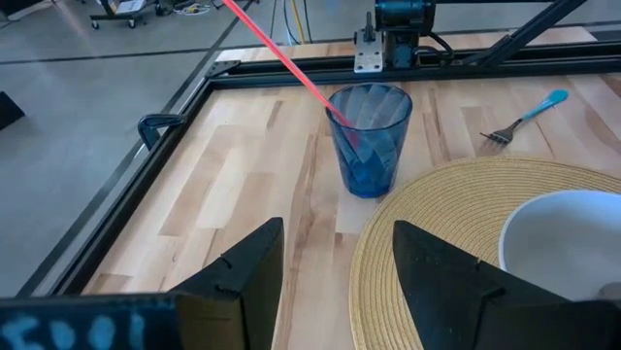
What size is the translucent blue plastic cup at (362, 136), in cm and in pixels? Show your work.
Physical size ≈ 12.8 cm
Endpoints: (349, 190), (375, 83)
Apparent size = √((375 - 349)² + (190 - 83)²) = 110 px
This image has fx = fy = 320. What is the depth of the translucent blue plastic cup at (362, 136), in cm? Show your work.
Depth = focal length · physical size / apparent size = 320 · 12.8 / 110 = 37.2 cm
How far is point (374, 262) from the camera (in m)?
0.323
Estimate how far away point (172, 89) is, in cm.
255.9
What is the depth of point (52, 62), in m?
3.289
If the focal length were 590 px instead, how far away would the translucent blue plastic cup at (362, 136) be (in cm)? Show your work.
Depth = focal length · physical size / apparent size = 590 · 12.8 / 110 = 68.7 cm
